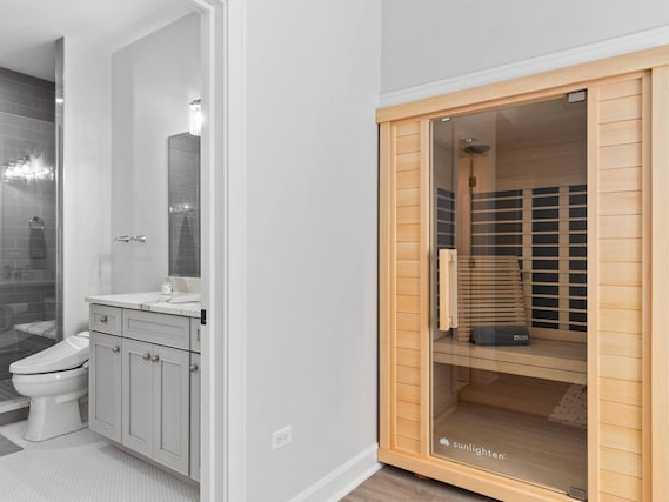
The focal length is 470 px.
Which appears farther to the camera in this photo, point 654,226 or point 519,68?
point 519,68

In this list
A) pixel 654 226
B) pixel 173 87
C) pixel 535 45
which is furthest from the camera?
pixel 173 87

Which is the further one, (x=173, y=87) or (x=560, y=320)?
(x=173, y=87)

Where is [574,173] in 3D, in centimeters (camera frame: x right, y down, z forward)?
(103, -33, 202)

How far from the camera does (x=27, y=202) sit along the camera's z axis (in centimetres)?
369

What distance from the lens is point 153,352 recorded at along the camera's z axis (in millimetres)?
2358

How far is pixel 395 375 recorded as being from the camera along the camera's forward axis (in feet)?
8.29

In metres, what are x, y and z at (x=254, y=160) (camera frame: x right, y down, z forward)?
(-0.32, -0.36, 1.87)

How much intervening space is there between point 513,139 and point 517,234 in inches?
17.3

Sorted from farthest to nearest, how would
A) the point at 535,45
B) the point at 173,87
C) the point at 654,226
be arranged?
the point at 173,87, the point at 535,45, the point at 654,226

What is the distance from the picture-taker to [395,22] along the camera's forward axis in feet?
8.47

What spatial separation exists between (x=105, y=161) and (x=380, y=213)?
2.40m

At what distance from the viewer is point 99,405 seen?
2.68m

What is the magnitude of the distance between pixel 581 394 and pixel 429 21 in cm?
193

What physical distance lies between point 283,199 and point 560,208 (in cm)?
120

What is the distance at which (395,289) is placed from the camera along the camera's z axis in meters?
2.54

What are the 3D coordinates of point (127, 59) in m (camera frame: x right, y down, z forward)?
(-1.59, -1.47, 3.61)

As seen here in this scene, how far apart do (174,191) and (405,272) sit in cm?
179

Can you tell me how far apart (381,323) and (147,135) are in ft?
7.30

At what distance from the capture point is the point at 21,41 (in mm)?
3555

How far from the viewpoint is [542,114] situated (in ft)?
6.92

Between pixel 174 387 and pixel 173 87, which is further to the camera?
pixel 173 87

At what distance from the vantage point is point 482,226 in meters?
2.25
